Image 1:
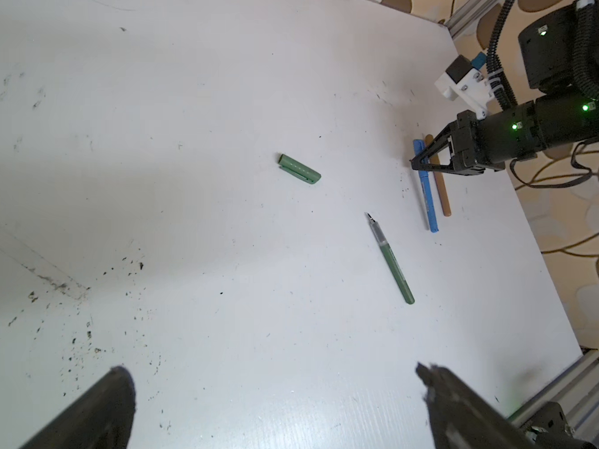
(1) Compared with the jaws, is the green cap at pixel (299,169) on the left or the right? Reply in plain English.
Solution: Right, that's it.
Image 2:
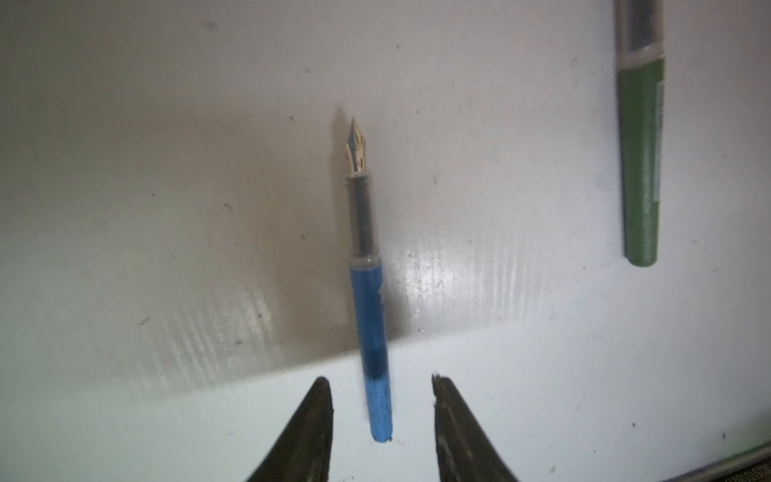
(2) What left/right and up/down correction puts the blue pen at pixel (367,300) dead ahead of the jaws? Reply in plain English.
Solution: 0.006 m left and 0.022 m up, then it's aligned.
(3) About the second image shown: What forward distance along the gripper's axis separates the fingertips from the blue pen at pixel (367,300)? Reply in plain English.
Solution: Roughly 0.022 m ahead of the tips.
